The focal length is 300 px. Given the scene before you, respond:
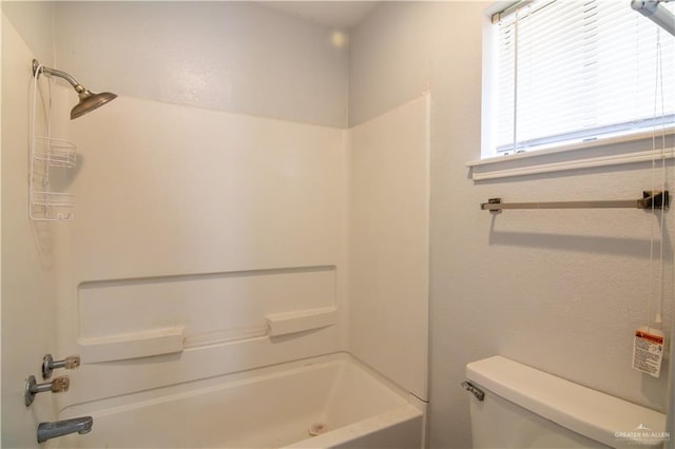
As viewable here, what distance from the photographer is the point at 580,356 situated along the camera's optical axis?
89 cm

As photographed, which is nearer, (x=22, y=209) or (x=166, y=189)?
(x=22, y=209)

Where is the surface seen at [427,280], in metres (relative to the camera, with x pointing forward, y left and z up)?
(1.40, -0.42, -0.26)

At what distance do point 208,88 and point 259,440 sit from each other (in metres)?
1.98

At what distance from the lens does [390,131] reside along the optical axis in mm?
1625

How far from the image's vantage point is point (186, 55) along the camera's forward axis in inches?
61.9

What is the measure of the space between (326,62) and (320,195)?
866 mm

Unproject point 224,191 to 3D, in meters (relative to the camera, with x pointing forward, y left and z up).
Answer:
(1.66, 0.62, 0.18)

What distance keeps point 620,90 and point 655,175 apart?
0.96 ft

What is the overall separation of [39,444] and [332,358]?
1.38 m

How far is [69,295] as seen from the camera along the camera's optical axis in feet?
4.49

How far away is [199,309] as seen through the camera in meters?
1.62

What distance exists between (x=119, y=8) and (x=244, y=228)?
1200 millimetres

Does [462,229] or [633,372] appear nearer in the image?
[633,372]

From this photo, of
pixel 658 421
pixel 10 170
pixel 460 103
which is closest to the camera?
pixel 658 421

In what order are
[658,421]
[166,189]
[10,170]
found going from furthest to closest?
[166,189] > [10,170] > [658,421]

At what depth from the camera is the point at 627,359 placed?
80 centimetres

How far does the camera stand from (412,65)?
150cm

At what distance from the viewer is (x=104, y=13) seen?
1.42m

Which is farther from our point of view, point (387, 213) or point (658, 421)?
point (387, 213)

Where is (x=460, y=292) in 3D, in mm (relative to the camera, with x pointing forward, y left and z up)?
(1260, -514, -285)

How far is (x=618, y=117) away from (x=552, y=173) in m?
0.22

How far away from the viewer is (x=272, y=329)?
175 cm
